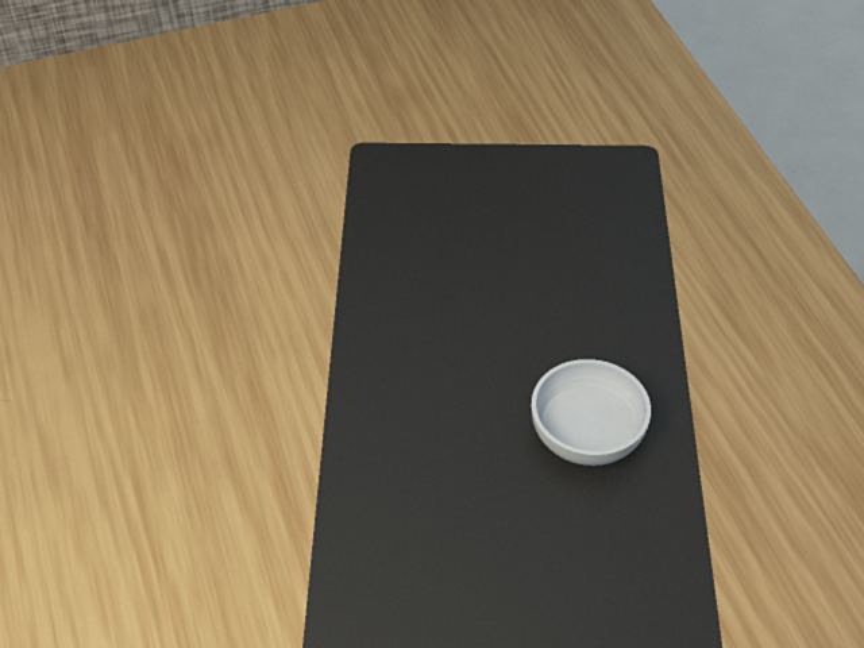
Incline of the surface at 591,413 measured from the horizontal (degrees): 0
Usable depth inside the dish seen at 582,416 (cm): 2
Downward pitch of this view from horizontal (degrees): 50
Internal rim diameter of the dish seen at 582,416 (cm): 8
